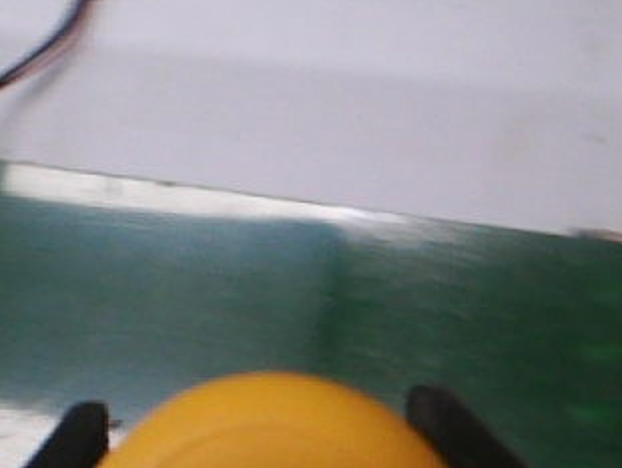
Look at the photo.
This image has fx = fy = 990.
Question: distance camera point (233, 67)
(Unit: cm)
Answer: Approximately 35.0 centimeters

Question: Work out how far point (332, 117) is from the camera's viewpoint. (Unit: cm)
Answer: Approximately 33.8 centimeters

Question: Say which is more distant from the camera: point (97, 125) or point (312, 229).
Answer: Point (97, 125)

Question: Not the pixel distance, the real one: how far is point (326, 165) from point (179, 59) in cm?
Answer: Approximately 6.9 centimeters

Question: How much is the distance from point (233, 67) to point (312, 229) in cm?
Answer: Approximately 11.4 centimeters

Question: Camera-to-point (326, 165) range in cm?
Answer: Approximately 33.3 centimeters

